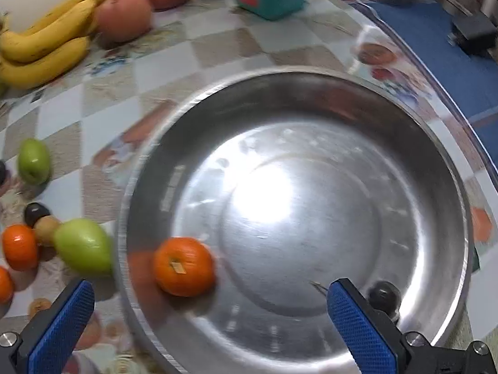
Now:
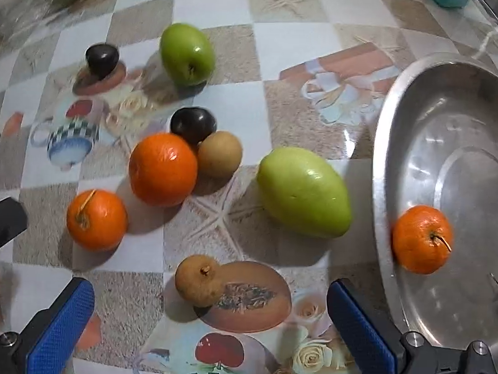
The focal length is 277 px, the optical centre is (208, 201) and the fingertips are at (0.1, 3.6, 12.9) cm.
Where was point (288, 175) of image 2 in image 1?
[63, 240]
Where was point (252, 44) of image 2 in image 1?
[79, 138]
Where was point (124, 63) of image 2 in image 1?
[11, 172]
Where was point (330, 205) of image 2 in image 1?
[92, 254]
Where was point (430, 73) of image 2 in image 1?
[195, 110]
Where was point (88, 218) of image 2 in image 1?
out of view
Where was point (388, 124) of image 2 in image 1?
[133, 180]
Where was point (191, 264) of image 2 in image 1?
[33, 304]
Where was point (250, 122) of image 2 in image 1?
[71, 203]
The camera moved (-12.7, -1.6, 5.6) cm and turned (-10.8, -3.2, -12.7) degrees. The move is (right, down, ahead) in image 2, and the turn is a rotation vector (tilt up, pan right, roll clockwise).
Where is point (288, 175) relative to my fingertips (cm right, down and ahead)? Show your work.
Same point in image 1: (63, 240)
Lens distortion: too large to triangulate
Depth by eye ≈ 12.1 cm
Right of the camera = (x − centre x) × depth / focal length = (288 − 208) × 12.1 / 277 = 3.5 cm
Down from the camera = (y − centre y) × depth / focal length = (175 − 201) × 12.1 / 277 = -1.1 cm
From the fingertips = (right, down, depth) − fingertips = (3.5, -1.1, 12.1) − (0.1, 3.6, 12.9) = (3.4, -4.7, -0.8) cm
Between the fingers? no
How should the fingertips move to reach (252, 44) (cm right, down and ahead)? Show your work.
Same point in image 1: (79, 138)
Lens distortion: too large to triangulate
Depth by eye ≈ 18.4 cm
Right of the camera ≈ 3.3 cm
Down from the camera ≈ -11.8 cm
From the fingertips = (right, down, depth) − fingertips = (3.3, -11.8, 18.4) − (0.1, 3.6, 12.9) = (3.2, -15.4, 5.5) cm
Between the fingers? no
